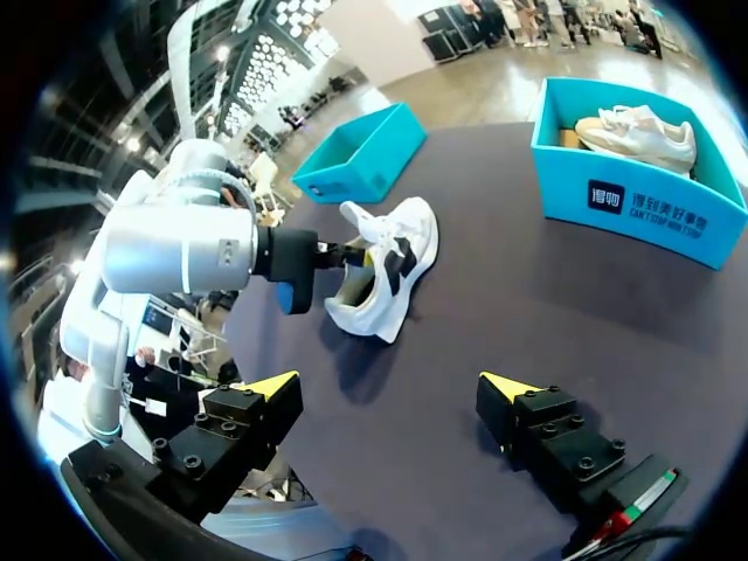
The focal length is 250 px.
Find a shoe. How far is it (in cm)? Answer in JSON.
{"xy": [369, 304], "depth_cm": 36.1}
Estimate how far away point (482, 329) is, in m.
0.331
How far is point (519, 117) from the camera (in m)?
1.656
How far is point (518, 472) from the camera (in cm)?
20.7
